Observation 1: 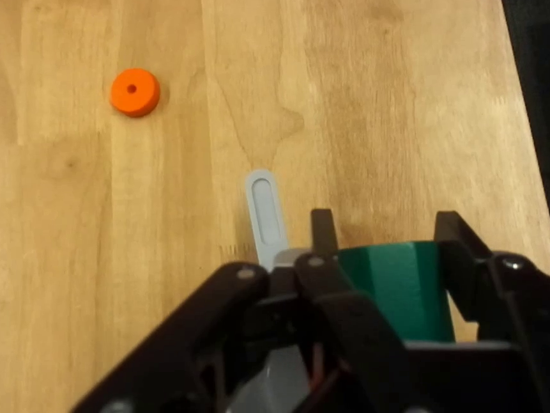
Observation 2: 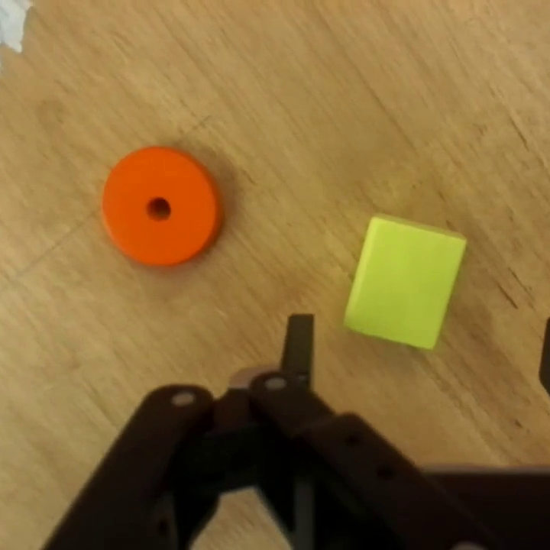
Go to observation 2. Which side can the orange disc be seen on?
left
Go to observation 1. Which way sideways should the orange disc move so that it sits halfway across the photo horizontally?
right
